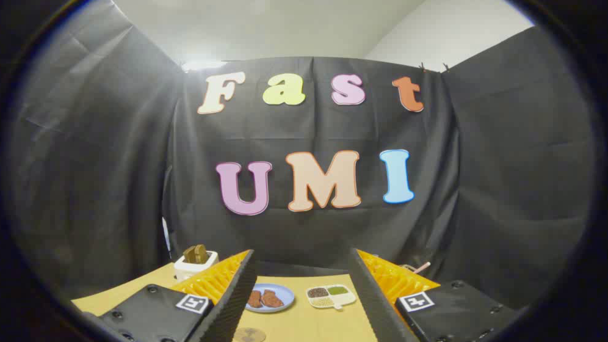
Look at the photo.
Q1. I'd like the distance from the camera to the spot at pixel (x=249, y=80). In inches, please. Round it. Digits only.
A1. 43

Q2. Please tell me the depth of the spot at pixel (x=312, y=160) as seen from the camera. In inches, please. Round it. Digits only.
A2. 38

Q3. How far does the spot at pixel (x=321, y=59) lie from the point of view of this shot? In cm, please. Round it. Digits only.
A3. 108

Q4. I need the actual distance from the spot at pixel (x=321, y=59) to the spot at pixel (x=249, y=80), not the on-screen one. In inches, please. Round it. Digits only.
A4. 19

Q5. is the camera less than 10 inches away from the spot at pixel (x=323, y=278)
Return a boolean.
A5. false

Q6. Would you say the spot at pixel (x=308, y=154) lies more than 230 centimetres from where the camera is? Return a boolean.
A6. false

